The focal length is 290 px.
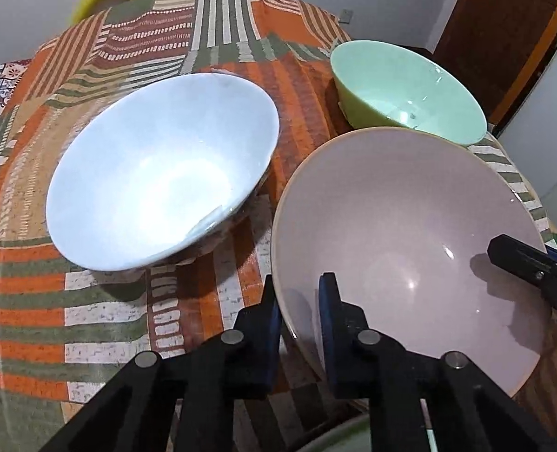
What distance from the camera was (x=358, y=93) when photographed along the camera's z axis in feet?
0.742

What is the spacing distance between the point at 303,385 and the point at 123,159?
17.5cm

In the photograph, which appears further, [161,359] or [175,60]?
[175,60]

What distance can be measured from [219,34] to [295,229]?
1.309ft

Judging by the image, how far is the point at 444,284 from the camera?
15.2 cm

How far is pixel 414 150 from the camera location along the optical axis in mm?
153

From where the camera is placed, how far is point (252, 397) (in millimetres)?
69

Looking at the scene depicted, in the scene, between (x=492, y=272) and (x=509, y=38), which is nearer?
(x=492, y=272)

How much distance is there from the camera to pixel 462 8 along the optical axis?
1.222 metres

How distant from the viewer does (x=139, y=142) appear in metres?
0.177

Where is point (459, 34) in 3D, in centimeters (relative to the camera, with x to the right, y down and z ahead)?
(123.7, -134.0, 135.8)

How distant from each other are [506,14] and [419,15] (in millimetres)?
651

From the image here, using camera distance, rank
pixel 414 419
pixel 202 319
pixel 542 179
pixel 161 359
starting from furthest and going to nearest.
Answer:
1. pixel 542 179
2. pixel 202 319
3. pixel 161 359
4. pixel 414 419

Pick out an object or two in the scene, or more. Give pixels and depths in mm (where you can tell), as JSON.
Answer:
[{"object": "striped tablecloth", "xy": [70, 304], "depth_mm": 144}, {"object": "wide pink bowl", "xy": [396, 244], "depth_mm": 165}, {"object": "green bowl", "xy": [405, 95], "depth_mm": 236}, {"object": "wooden door", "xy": [512, 3]}, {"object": "white bowl", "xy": [163, 170], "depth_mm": 184}]

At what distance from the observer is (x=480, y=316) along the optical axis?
12.9 centimetres

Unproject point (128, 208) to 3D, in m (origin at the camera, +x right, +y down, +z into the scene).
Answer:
(-0.099, -0.010, 0.169)

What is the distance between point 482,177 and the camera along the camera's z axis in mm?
143

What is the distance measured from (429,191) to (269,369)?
143 millimetres
